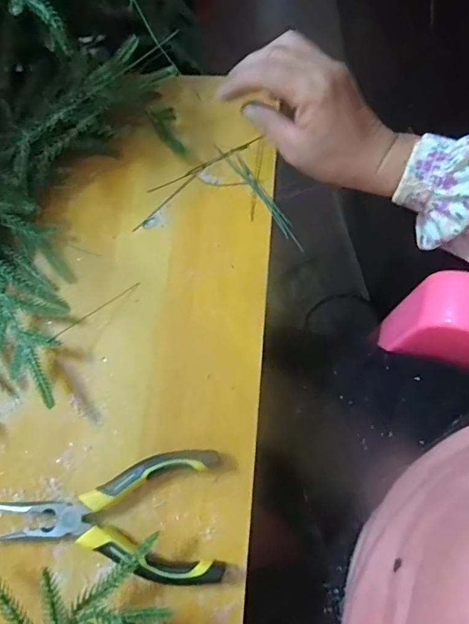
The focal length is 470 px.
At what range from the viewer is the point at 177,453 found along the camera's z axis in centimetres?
33.2

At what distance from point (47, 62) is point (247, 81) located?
0.167 meters

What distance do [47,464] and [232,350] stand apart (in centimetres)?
15.6

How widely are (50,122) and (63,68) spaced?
0.155 feet

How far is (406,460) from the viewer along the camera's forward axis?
0.369 metres

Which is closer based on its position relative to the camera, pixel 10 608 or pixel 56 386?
pixel 10 608

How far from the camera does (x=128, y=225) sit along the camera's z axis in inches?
15.50

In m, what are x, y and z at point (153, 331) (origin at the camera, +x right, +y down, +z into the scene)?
(-0.062, 0.015, 0.365)

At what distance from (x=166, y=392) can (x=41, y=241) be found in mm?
164

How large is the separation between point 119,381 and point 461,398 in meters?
0.267

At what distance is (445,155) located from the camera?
0.309m

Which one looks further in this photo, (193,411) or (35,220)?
(35,220)

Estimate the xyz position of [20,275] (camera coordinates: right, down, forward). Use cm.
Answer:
(-17.0, -2.9, 37.6)

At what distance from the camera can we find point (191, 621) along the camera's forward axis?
12.15 inches

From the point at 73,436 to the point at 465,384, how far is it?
306 mm

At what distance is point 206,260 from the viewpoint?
38.0 cm

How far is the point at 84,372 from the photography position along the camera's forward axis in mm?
360

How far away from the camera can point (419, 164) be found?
1.031 feet

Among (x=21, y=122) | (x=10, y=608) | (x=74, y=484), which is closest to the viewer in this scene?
(x=10, y=608)

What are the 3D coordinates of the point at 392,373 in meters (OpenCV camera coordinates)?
(0.133, 0.052, 0.403)

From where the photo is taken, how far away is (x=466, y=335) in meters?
0.361

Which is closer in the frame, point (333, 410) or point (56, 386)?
point (56, 386)

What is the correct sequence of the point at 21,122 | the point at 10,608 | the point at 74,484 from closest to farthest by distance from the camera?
the point at 10,608 → the point at 74,484 → the point at 21,122
